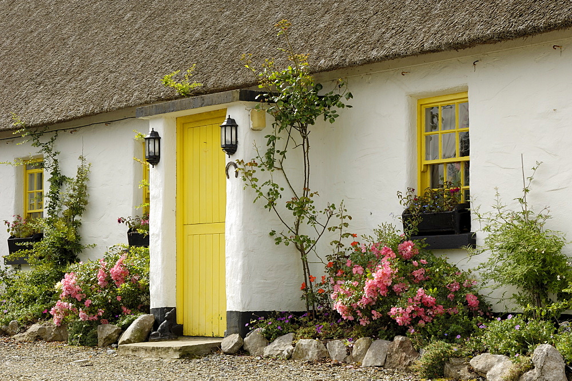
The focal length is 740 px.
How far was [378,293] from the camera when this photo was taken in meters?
6.41

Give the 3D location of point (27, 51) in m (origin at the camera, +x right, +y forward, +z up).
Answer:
(-4.15, 11.91, 2.22)

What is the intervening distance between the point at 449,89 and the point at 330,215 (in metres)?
1.69

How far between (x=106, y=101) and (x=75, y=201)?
1.51 m

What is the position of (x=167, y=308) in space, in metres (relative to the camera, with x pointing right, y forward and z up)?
(-1.27, 7.96, -1.26)

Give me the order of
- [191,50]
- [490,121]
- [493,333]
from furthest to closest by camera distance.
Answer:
[191,50] > [490,121] > [493,333]

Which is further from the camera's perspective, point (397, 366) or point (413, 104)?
point (413, 104)

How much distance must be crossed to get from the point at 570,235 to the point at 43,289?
6393mm

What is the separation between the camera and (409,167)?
708 cm

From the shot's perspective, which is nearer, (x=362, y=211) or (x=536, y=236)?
(x=536, y=236)

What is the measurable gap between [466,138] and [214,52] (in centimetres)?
318

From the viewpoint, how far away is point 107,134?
9719 mm

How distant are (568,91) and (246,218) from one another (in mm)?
3209

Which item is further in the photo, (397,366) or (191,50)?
(191,50)

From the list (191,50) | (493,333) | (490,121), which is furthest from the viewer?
(191,50)

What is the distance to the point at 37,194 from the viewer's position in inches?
431

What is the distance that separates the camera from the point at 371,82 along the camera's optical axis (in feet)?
24.4

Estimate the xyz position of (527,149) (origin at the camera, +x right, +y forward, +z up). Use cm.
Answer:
(207, 638, 35)

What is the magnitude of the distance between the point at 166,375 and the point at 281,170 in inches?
93.5

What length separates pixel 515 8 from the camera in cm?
623

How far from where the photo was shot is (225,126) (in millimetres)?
7438

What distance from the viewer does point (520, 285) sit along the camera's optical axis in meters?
6.02

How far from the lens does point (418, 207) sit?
22.7 feet
